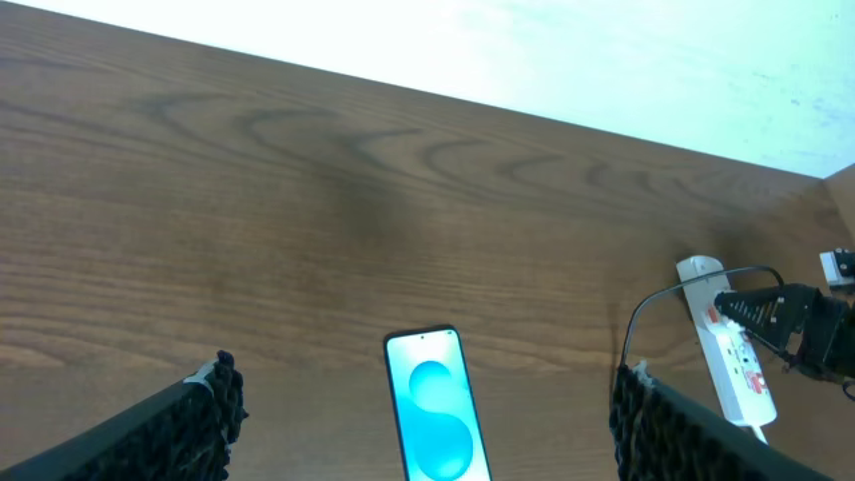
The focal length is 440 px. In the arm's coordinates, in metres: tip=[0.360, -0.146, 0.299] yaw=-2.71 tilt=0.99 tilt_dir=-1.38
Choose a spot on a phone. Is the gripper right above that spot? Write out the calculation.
Phone: at (444, 453)
Where the gripper would land: (301, 450)
Gap right in the image ≈ 0.121 m
Gap up in the image ≈ -0.001 m
Image right, in the arm's axes = (cos(yaw), sin(yaw)) = (cos(-2.71), sin(-2.71)) = (-0.908, -0.418)
Image up, in the arm's axes = (-sin(yaw), cos(yaw)) = (0.418, -0.908)
Move = gap right × image right + gap up × image up = 0.121 × (-0.908, -0.418) + (-0.001) × (0.418, -0.908) = (-0.110, -0.050) m
Target = tip + move = (0.360, -0.146) + (-0.110, -0.050) = (0.250, -0.196) m
Distance to move = √((-0.110)² + (-0.050)²) = 0.121 m
Lined up (within 0.02 m)? 0.121 ≥ 0.02, so no
